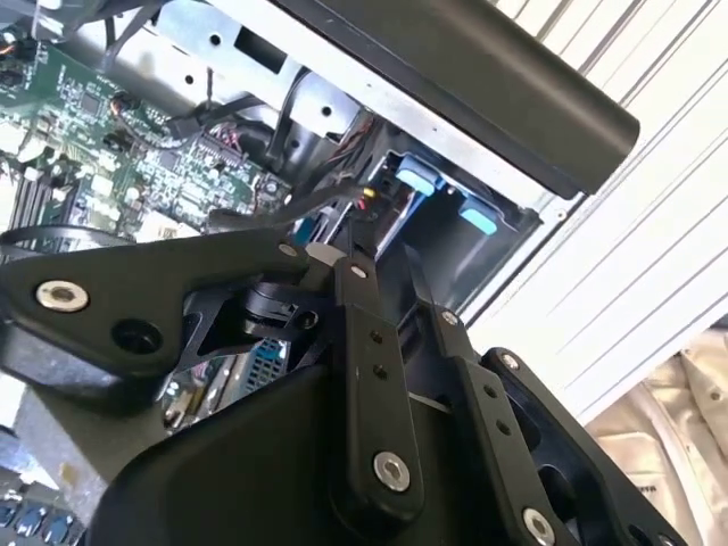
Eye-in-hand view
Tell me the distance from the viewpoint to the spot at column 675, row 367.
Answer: 0.732 metres
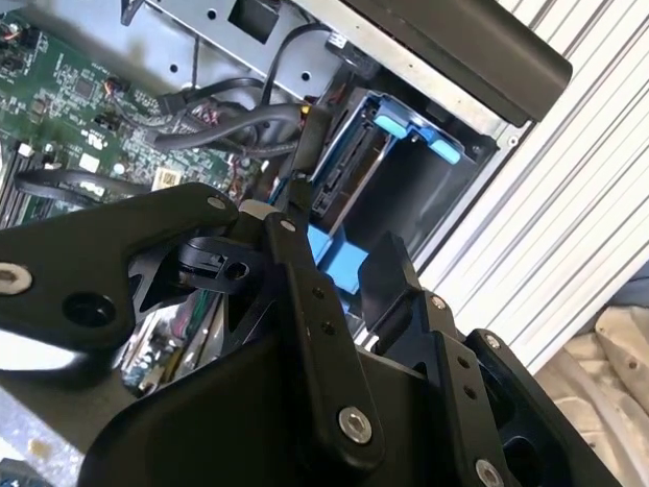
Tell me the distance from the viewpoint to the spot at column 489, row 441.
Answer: 0.075 metres
